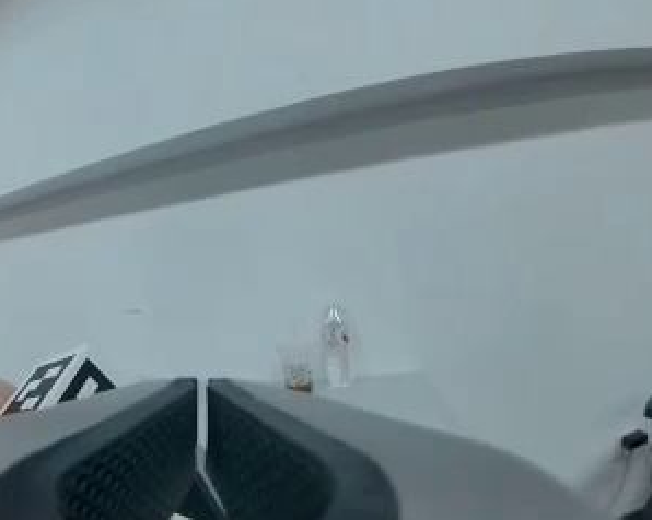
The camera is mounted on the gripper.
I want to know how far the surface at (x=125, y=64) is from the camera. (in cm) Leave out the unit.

77.4

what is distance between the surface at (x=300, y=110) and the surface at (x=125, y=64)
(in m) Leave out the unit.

0.583

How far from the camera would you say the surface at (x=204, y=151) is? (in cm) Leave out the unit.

91.5

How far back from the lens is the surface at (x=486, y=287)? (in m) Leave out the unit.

0.898

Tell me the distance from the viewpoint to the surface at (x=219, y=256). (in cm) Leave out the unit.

93.7

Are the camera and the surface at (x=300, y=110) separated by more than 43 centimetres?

yes

